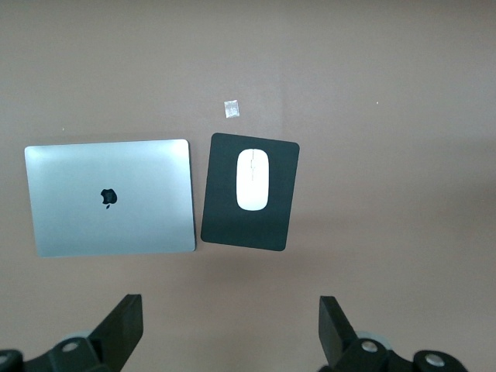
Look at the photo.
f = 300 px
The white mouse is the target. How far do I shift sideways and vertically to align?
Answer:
13 mm to the right, 59 mm up
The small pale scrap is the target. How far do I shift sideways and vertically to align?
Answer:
25 mm to the left, 178 mm up
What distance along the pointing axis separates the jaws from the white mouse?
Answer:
399 mm
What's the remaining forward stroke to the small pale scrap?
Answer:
398 mm
